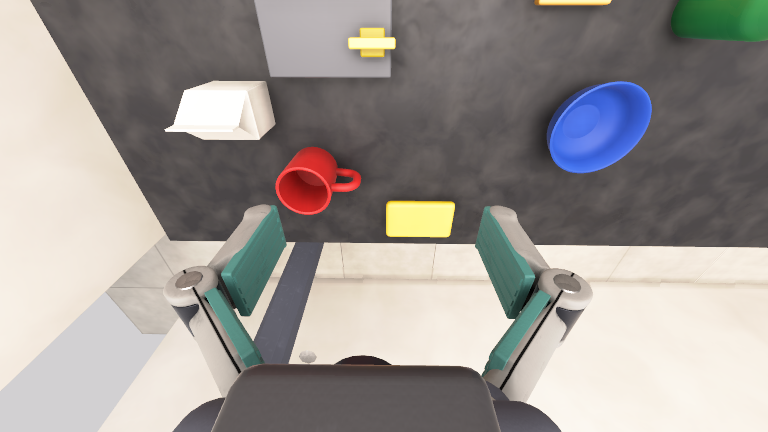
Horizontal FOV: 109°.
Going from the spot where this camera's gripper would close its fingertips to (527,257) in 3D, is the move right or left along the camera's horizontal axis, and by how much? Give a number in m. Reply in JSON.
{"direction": "right", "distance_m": 0.053}

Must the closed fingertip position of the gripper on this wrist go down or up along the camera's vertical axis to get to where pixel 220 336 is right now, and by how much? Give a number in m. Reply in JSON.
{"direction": "down", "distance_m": 0.028}

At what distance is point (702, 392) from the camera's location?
3.641 ft

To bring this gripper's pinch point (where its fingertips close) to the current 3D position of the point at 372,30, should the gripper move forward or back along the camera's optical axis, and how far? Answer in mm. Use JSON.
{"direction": "forward", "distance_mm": 145}

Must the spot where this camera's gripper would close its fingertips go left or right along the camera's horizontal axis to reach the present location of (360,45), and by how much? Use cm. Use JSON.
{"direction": "left", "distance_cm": 2.2}

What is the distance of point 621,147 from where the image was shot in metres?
0.351

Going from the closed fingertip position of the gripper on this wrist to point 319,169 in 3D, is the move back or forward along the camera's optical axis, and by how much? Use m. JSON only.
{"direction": "forward", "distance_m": 0.209}

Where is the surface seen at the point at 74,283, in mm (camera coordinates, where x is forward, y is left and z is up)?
(820, 918, -200)

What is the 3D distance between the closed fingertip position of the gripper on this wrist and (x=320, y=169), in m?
0.234

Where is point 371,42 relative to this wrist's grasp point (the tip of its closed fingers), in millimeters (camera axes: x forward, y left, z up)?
(143, 11, 180)

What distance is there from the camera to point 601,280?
157.8 centimetres

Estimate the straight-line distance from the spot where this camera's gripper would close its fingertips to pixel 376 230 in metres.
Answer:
0.346

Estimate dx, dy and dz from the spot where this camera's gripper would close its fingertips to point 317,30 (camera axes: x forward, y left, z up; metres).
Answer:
(0.156, 0.069, 0.201)

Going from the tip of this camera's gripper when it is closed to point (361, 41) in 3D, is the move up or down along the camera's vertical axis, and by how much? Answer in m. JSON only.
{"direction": "up", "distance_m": 0.181}

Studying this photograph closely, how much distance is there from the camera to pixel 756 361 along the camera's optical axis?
1.211 meters

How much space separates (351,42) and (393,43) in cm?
4.2

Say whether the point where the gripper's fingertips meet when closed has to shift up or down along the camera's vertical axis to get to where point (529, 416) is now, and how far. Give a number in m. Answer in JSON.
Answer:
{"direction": "down", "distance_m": 0.030}

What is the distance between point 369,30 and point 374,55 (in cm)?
2.3

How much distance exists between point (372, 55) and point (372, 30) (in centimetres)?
2.2

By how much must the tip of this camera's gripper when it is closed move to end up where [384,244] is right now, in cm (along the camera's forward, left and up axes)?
(131.4, -0.4, -14.5)
